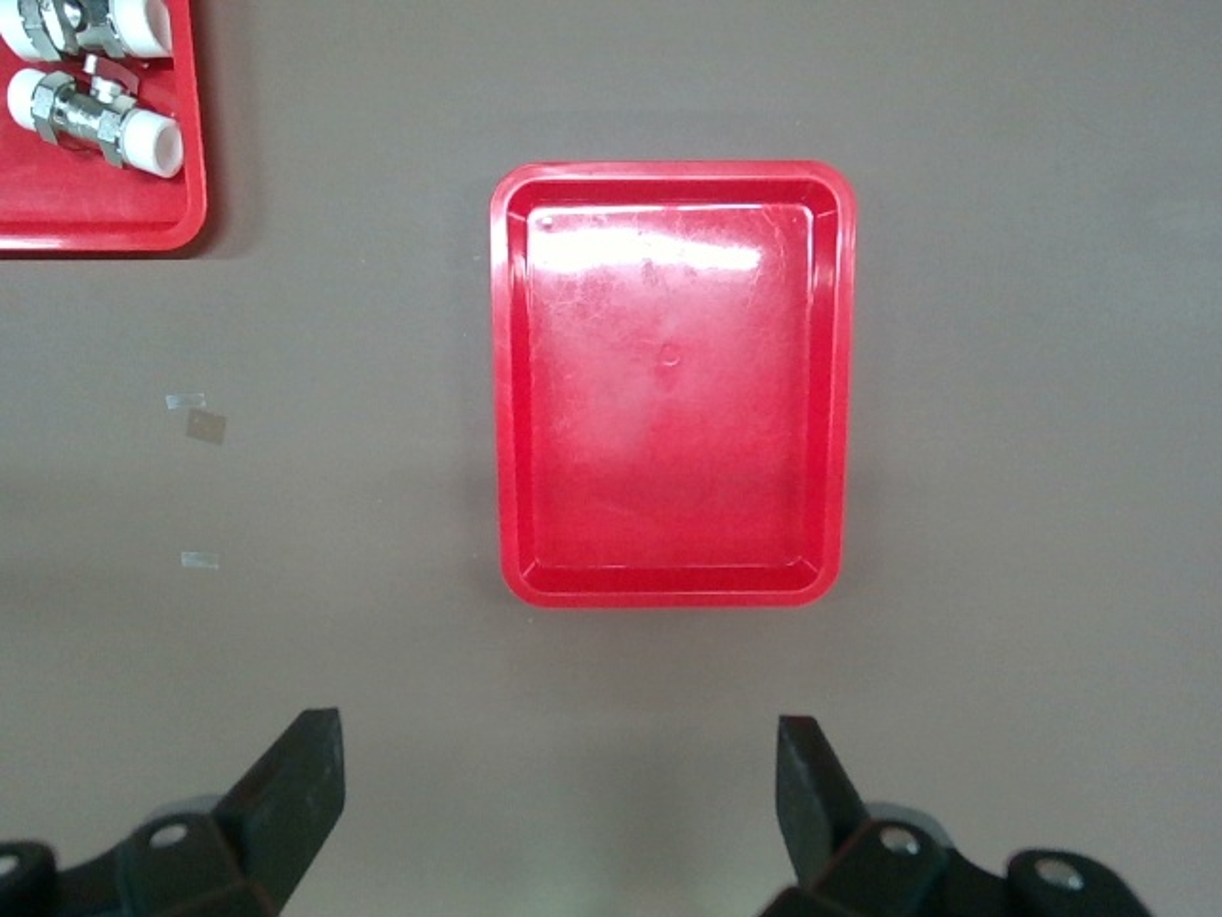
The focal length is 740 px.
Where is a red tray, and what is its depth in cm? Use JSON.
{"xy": [512, 383], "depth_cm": 55.2}
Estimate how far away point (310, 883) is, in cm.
66.2
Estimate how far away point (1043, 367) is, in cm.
57.5
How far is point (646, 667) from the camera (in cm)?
62.2
